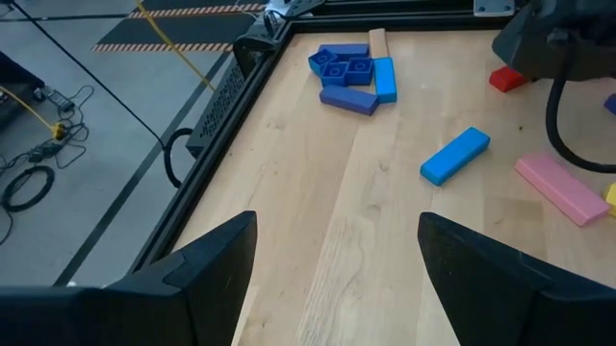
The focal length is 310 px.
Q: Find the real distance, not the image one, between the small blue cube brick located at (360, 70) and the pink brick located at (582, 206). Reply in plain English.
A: The estimated distance from the pink brick located at (582, 206) to the small blue cube brick located at (360, 70) is 0.281 meters.
